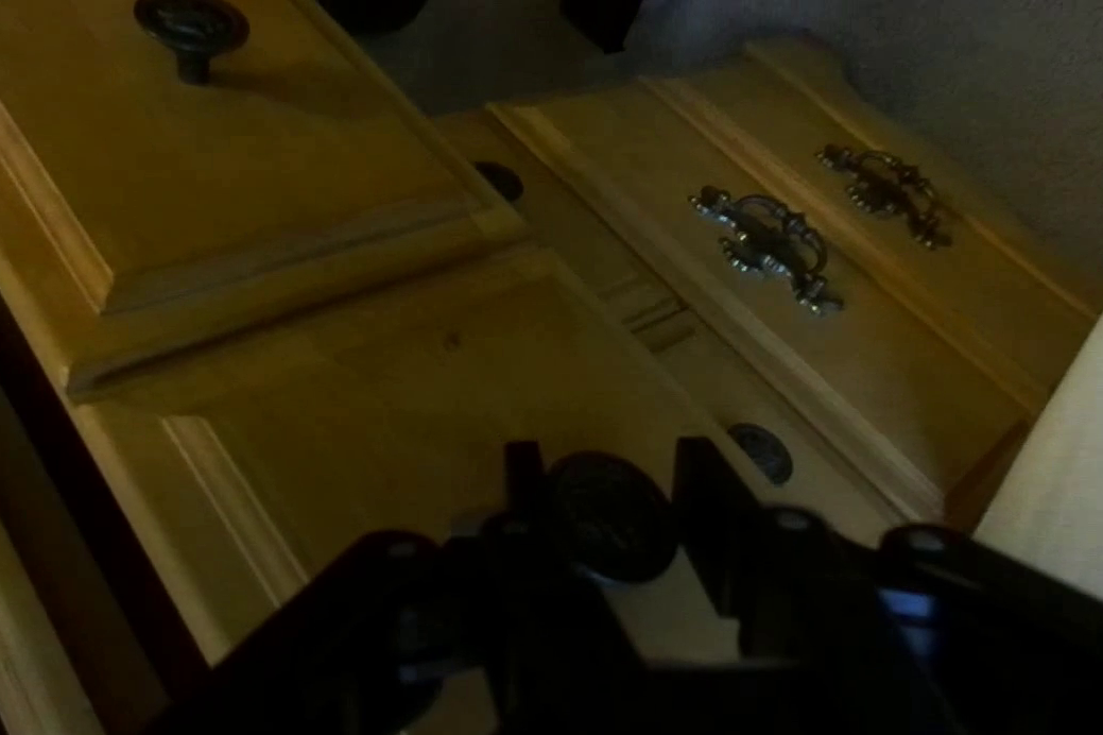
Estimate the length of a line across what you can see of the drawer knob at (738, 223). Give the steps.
True size: about 8.3 cm
Edges: (691, 197), (821, 271)
Size in pixels = sqrt((821 - 691)^2 + (271 - 197)^2) = 150 px
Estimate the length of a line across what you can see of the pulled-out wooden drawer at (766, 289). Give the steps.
True size: about 32.0 cm
Edges: (545, 100), (984, 477)
Size in pixels = sqrt((984 - 545)^2 + (477 - 100)^2) = 579 px
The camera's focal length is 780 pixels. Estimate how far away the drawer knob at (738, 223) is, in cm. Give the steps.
Distance from the camera = focal length * true size / size in pixels = 780 * 8.3 / 150 = 43.2 cm
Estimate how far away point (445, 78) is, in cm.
103.1
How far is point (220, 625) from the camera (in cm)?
16.2
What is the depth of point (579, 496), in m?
0.157
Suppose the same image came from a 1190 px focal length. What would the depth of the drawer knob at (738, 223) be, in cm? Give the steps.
Distance from the camera = focal length * true size / size in pixels = 1190 * 8.3 / 150 = 65.8 cm
